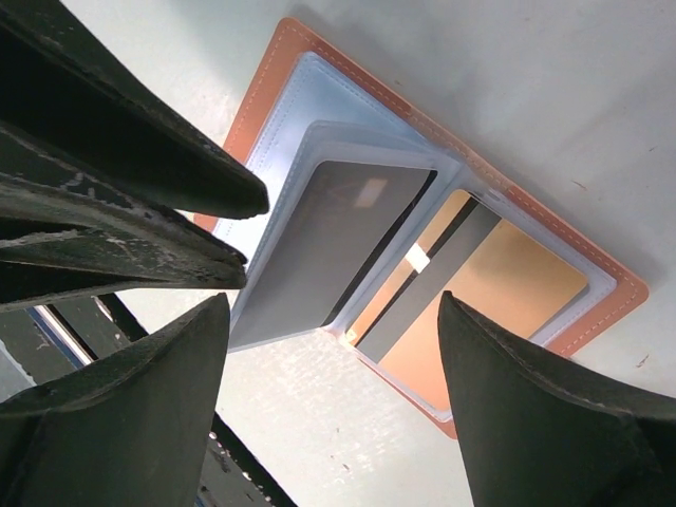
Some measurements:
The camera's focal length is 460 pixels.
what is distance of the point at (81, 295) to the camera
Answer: 12 cm
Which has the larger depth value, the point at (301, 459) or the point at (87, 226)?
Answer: the point at (301, 459)
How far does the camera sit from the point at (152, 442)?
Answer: 9 cm
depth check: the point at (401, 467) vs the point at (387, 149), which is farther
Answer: the point at (401, 467)
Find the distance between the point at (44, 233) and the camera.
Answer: 10 cm
